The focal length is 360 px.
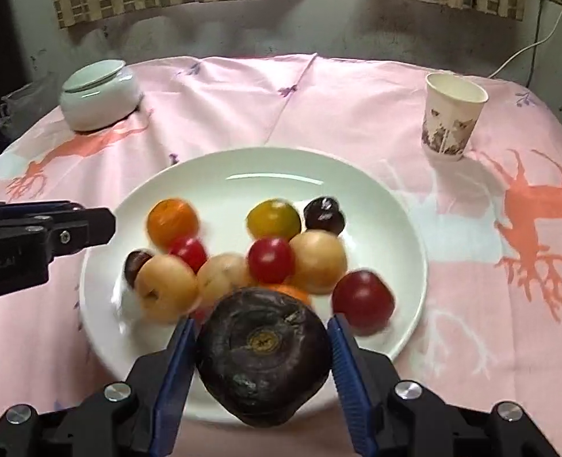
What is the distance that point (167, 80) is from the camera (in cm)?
58.5

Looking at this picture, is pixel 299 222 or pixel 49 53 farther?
pixel 49 53

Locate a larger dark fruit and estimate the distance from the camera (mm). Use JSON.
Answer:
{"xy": [263, 356], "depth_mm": 106}

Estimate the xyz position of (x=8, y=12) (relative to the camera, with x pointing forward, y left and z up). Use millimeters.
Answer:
(998, 1194, 977)

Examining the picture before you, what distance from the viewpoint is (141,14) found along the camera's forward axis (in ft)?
3.324

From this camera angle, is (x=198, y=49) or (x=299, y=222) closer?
(x=299, y=222)

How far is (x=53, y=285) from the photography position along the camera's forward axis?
0.271m

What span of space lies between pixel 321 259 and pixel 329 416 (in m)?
0.102

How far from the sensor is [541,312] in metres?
0.212

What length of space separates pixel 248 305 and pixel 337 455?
12.4 cm

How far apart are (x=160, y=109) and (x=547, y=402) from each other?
56.3cm

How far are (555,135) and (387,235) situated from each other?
357 mm

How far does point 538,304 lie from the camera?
217 millimetres

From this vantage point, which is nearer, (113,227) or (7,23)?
(113,227)

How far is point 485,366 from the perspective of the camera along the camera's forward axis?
0.194m

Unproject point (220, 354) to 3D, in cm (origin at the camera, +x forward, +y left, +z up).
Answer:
(10.9, 1.9, -4.1)

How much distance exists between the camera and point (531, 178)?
318 mm

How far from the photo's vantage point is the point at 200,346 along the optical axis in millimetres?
113
